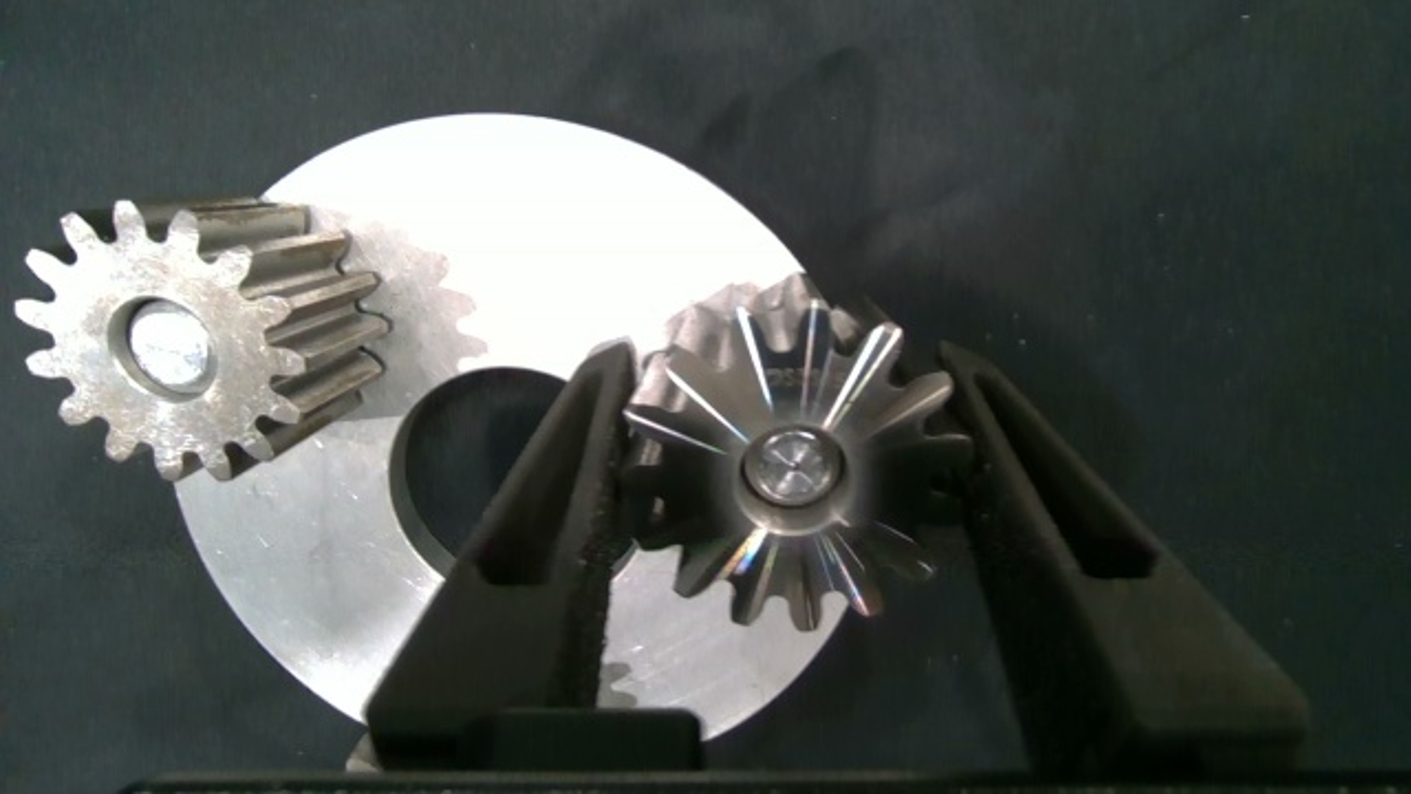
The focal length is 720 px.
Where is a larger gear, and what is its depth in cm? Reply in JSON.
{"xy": [796, 477], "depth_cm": 9.8}
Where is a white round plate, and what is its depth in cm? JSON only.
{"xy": [552, 221], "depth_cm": 11.9}
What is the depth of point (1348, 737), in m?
0.158
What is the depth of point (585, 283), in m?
0.122
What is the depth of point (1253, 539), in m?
0.144
